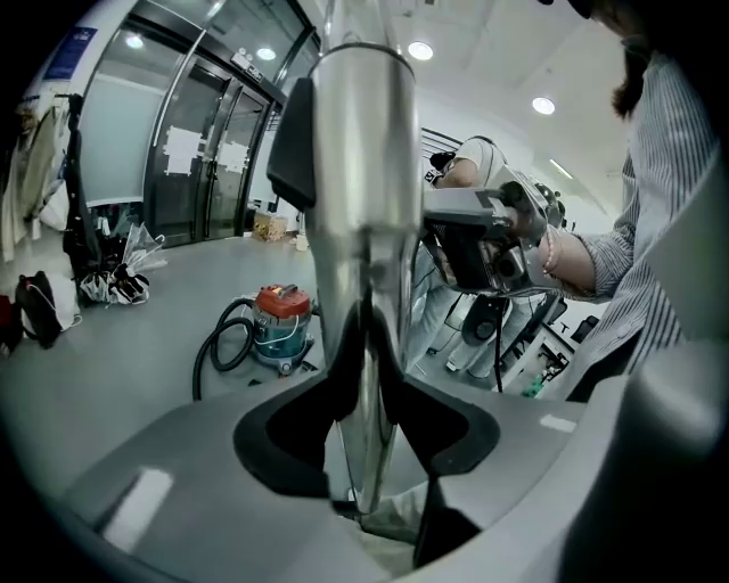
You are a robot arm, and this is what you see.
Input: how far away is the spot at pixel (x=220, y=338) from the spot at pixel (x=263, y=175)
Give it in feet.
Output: 10.5 ft
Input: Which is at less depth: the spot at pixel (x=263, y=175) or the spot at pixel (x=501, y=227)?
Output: The spot at pixel (x=501, y=227)
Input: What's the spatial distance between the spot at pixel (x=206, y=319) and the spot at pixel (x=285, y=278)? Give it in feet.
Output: 3.4 ft
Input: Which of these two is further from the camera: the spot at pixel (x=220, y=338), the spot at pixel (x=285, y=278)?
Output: The spot at pixel (x=285, y=278)
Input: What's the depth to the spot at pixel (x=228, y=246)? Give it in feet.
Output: 7.1 ft
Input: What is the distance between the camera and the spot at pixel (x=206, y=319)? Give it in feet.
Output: 3.1 ft
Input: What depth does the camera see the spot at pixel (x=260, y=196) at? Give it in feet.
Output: 9.2 ft
